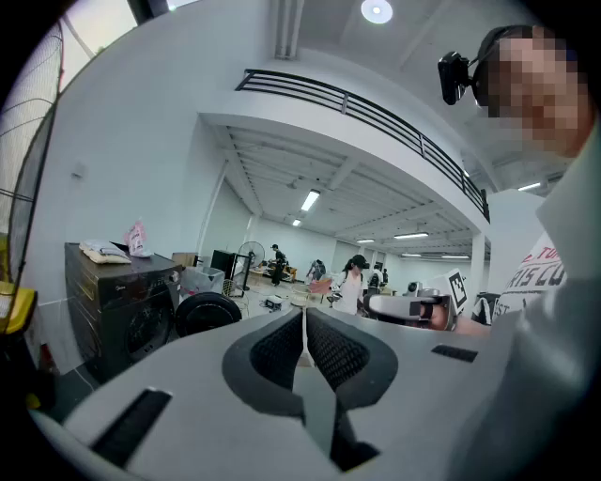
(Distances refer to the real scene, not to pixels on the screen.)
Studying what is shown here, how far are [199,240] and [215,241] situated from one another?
1029mm

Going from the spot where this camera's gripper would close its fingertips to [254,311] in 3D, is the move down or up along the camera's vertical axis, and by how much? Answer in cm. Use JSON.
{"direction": "down", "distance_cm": 141.8}

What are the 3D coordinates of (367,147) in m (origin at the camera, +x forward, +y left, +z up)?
(1.364, -0.749, 1.051)

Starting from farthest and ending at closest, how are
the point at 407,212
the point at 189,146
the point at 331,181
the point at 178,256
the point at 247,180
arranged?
the point at 247,180
the point at 407,212
the point at 331,181
the point at 178,256
the point at 189,146

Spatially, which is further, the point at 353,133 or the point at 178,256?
the point at 178,256

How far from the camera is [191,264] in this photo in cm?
187.4

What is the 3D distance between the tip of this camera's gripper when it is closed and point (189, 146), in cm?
204.9

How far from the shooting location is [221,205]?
9.567ft

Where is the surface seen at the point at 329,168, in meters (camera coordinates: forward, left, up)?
(2.239, -0.463, 1.217)

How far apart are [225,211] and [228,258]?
4.139 ft

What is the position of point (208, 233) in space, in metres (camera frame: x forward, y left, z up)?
(2.648, 1.943, 0.135)

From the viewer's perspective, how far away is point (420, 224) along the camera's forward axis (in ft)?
10.680

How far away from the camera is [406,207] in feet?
8.834

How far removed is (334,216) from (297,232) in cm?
238.5

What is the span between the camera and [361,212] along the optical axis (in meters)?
3.733

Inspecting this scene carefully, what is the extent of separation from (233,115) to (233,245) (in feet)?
12.926

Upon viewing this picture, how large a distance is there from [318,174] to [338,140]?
1.188m

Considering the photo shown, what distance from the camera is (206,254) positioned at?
2.712 metres

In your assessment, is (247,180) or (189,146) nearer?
(189,146)

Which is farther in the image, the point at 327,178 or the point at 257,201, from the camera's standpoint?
the point at 257,201

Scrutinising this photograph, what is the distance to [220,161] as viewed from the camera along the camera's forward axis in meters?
2.034

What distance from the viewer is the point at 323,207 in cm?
404.6

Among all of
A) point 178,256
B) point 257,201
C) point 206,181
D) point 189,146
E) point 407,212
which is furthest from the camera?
point 257,201

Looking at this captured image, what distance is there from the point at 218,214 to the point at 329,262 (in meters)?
5.100

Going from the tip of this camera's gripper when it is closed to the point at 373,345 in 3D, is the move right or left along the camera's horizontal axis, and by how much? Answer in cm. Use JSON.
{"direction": "right", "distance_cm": 2.4}

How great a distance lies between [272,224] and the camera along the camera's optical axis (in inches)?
251.96

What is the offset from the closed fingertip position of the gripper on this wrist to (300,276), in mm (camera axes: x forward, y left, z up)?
(6249, 53, -1636)
